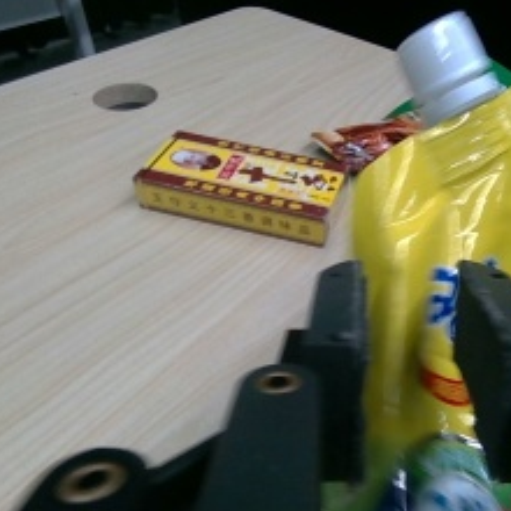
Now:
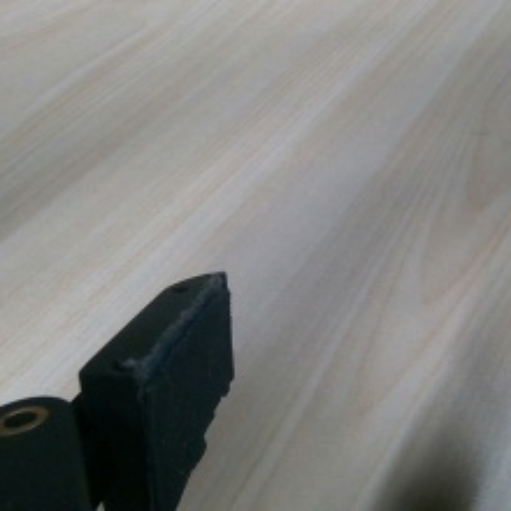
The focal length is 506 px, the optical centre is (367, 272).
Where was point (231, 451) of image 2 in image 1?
out of view
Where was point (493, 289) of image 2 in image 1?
out of view
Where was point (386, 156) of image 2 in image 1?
out of view
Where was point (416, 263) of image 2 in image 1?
out of view
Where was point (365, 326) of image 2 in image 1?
out of view
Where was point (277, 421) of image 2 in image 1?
out of view
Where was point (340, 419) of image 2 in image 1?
out of view
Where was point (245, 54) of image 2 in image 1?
hidden
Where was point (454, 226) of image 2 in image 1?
out of view
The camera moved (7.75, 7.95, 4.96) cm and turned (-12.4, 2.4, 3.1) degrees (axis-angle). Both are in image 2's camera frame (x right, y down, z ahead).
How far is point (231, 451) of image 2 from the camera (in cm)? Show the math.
Match in image 1: out of view, so can't triangulate
Depth by eye ≈ 12.7 cm
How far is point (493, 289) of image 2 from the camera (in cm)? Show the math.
Match in image 1: out of view, so can't triangulate
Depth by eye ≈ 16.2 cm
